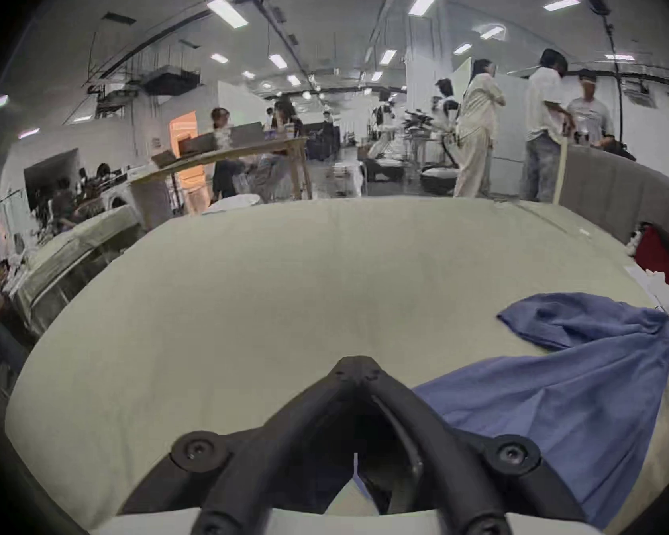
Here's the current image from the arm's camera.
How much distance lies between the surface at (429, 134) and the surface at (326, 330), point to point (cm)?
366.7 cm.
depth of the surface at (326, 330)
Use cm.
29.2 cm.
What's the 3D distance the surface at (249, 161) to the surface at (462, 235) (cm)?
263.1 cm.
Calculate the distance from the surface at (252, 106) to the surface at (265, 226). Use cm.
824.0 cm.
What's the depth of the surface at (462, 235) in this frame (cm)?
50.1 cm.
How far back from the lens is the surface at (265, 226) (cm)?
65.5 cm.
